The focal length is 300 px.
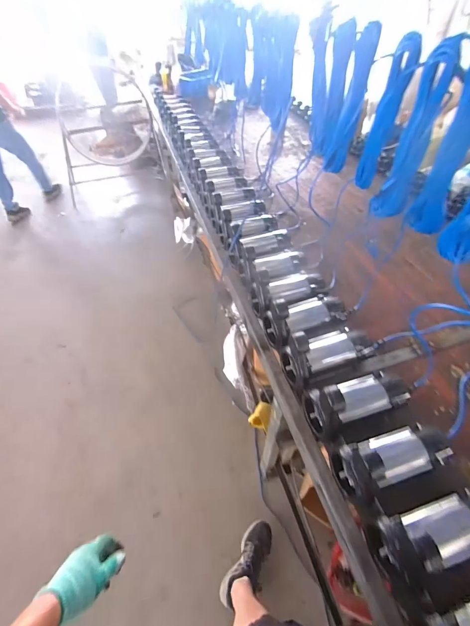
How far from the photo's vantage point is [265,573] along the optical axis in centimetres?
104.8

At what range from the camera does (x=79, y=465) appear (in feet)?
4.67

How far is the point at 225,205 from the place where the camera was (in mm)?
1246

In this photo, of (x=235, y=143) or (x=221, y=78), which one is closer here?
(x=221, y=78)

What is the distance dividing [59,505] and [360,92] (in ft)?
6.14

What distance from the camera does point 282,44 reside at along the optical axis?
1005 mm

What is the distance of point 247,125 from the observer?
1976 mm

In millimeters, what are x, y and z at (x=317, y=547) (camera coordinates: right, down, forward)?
(291, 825, 1053)

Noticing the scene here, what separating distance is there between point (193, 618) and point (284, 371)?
0.97m

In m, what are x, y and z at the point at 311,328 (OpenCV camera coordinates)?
(0.229, 0.047, 0.891)

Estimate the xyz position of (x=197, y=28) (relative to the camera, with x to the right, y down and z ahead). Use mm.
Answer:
(-233, -1761, 1854)

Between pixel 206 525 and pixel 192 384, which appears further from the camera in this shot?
pixel 192 384

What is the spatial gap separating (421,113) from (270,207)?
0.80 meters

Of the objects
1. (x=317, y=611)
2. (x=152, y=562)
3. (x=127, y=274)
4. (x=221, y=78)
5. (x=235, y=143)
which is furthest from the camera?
(x=127, y=274)

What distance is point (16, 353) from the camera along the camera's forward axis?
5.811ft

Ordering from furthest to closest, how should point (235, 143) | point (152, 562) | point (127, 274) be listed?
point (127, 274) → point (235, 143) → point (152, 562)

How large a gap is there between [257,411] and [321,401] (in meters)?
0.65

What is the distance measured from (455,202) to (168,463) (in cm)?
136.9

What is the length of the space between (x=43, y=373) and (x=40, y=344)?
8.69 inches

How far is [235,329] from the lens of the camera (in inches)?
65.59

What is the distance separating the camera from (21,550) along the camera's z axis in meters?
1.20

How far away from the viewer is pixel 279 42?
3.341 ft

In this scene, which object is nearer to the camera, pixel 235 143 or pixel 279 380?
pixel 279 380
